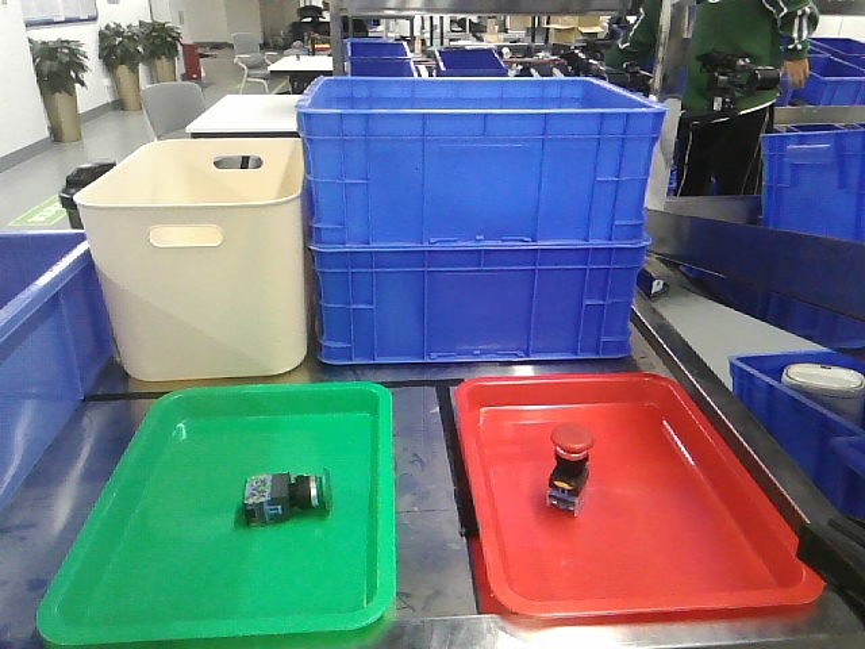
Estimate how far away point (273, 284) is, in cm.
77.6
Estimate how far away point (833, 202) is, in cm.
92.5
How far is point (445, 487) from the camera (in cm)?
66.0
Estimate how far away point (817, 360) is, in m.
1.27
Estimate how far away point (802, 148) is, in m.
0.96
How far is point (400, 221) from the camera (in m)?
0.79
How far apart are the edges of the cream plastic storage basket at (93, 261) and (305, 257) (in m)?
0.24
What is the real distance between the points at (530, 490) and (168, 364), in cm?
46.6
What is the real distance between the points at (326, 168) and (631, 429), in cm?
45.5
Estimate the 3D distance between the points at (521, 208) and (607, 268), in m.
0.13
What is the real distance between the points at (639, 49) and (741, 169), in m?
0.80
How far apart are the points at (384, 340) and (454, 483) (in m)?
0.25
